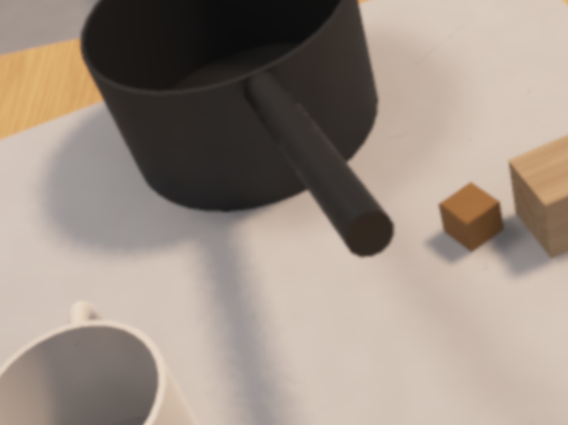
Q: what's the real distance the block @ (565,193) to the pot @ (228,33)
(Unit: cm)
A: about 30.2cm
Q: In this picture, how far from the camera is the pot @ (228,33)? (Unit: cm)
A: about 73.4cm
Q: Estimate the true distance between the spot at (45,336) and the spot at (236,37). (Unit: cm)
A: about 32.0cm
Q: Depth-wise, which is further back, the spot at (129,10) or the spot at (282,88)?
A: the spot at (129,10)
Q: Which is the more distant of the spot at (104,65) and the block @ (565,193)?
A: the spot at (104,65)
Q: How far away does the spot at (23,409) sit from the point where this was shot? (Unit: cm)
A: about 49.3cm
Q: Give me the range from the camera to the spot at (236,37). (Unit: cm)
A: about 73.7cm
Q: Camera distance of the spot at (45,336)? (Unit: cm)
A: about 48.5cm
